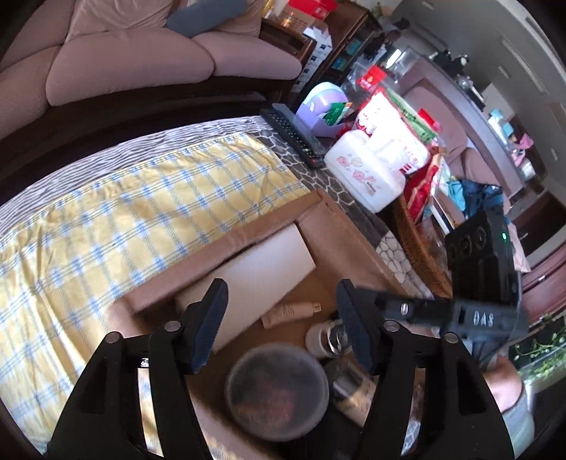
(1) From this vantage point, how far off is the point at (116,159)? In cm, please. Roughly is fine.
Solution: 23 cm.
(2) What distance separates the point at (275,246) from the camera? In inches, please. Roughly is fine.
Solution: 9 in.
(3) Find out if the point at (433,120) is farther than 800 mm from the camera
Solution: No.
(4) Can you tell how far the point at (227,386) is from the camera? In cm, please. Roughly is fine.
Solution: 12 cm.
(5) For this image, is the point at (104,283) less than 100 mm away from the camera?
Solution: No.
